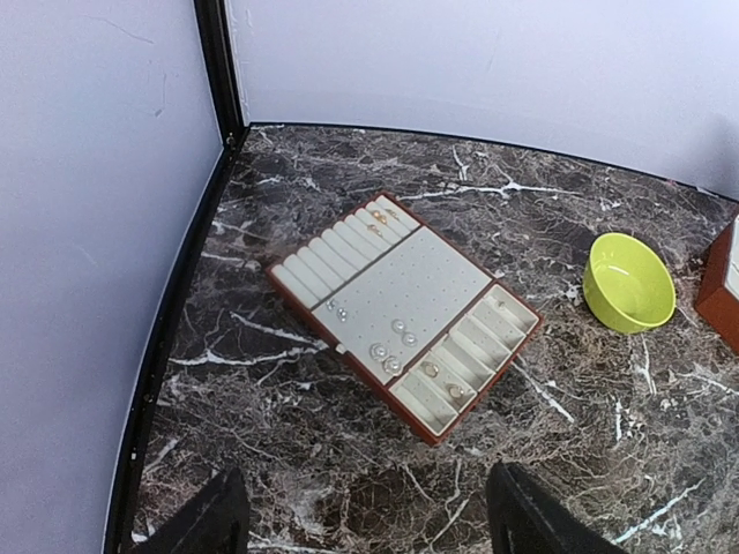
| the spot at pixel (514, 401) depth value | 0.32 metres |
| distant one of the spot at pixel (66, 435), the tray located at (416, 277) | The tray located at (416, 277) |
| viewer distance to the spot at pixel (378, 469) | 0.28 metres |
| closest to lens, the spot at pixel (224, 89) or the spot at pixel (97, 79) | The spot at pixel (97, 79) |
